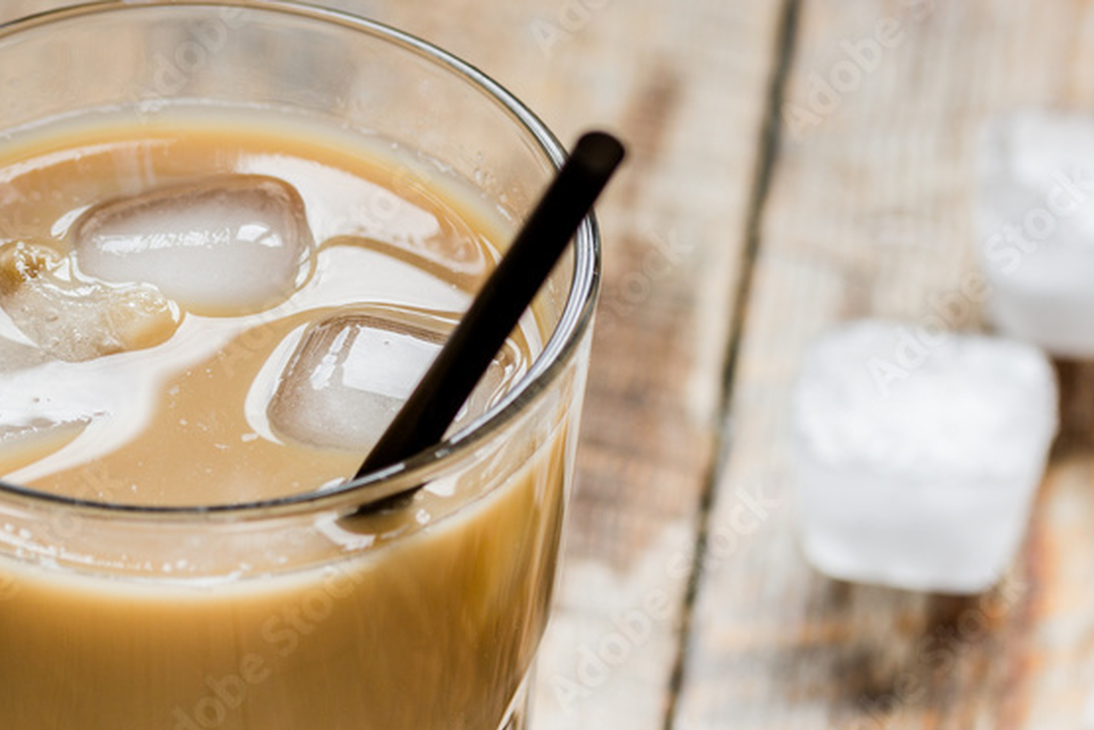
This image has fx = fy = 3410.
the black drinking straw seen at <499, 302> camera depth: 0.298 m
